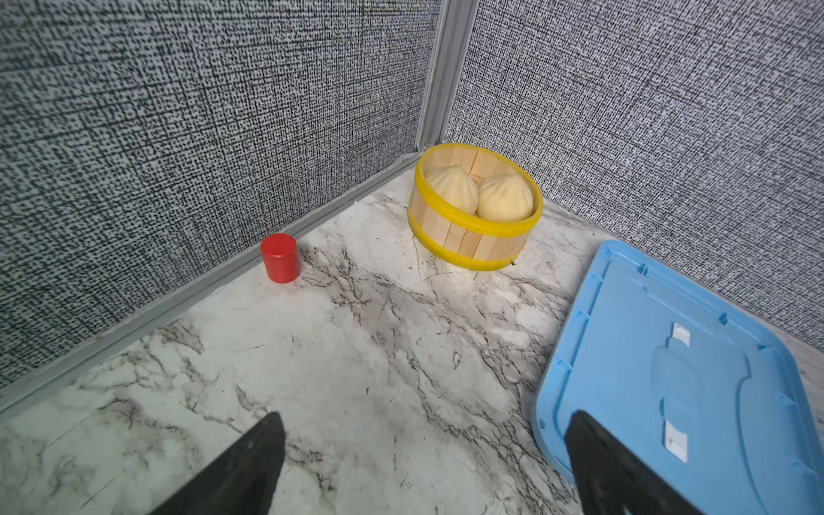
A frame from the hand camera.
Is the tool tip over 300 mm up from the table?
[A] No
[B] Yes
[A] No
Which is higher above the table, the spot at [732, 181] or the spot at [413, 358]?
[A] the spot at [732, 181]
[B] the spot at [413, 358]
[A] the spot at [732, 181]
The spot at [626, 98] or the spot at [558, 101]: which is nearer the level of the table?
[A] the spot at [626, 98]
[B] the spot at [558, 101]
[B] the spot at [558, 101]
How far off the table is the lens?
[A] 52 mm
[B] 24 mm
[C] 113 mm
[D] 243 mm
[D] 243 mm
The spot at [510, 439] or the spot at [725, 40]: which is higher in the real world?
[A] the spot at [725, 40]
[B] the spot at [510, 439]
[A] the spot at [725, 40]
